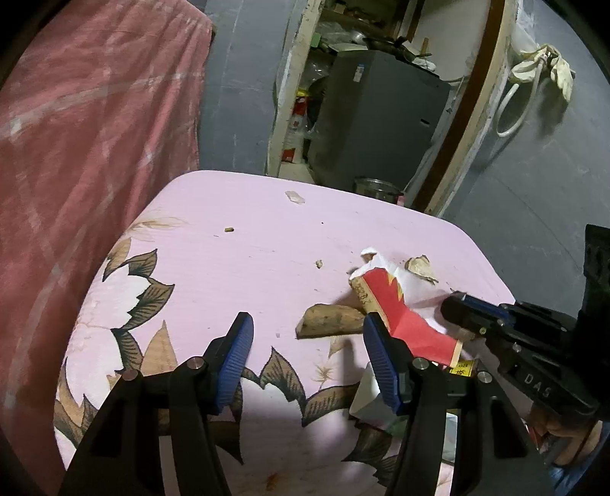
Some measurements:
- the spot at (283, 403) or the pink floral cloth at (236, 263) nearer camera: The spot at (283, 403).
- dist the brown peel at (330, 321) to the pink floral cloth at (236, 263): 79 millimetres.
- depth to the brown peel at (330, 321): 132 millimetres.
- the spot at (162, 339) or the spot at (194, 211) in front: The spot at (162, 339).
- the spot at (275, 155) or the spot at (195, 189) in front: The spot at (195, 189).
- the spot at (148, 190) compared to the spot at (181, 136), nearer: The spot at (148, 190).
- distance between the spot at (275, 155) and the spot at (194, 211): 523 millimetres.
